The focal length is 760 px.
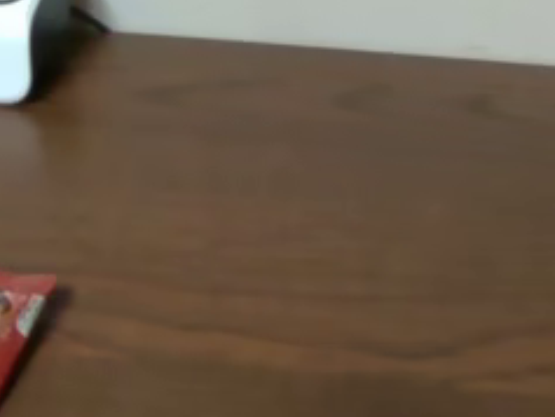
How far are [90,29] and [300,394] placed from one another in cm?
40.4

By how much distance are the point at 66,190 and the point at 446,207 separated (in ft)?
0.693

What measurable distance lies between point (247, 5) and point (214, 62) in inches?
2.21

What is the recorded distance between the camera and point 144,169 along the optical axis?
1.458 feet

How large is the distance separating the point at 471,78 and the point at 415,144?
115 mm

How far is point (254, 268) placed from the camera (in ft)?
1.229

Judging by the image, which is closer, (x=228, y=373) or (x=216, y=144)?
(x=228, y=373)

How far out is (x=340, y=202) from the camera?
1.386 ft

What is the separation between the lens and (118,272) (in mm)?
371

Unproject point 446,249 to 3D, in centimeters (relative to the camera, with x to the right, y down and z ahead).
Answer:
(8.8, 2.1, 39.1)

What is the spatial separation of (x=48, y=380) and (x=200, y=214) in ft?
0.417

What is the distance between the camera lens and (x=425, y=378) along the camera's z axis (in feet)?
1.049

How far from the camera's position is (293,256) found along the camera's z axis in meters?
0.384

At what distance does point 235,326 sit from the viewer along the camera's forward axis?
0.342 m

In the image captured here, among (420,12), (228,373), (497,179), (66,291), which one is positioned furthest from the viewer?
(420,12)

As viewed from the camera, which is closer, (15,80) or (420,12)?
(15,80)

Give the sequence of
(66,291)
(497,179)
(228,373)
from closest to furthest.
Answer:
(228,373) → (66,291) → (497,179)

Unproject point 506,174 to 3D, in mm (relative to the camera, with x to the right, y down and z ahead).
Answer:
(139, -21, 454)

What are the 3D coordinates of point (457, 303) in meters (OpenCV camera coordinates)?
(0.085, 0.044, 0.357)

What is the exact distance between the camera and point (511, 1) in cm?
56.0

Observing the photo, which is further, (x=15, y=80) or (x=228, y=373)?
(x=15, y=80)

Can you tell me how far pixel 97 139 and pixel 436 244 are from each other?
0.218 m

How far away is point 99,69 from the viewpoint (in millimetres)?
555
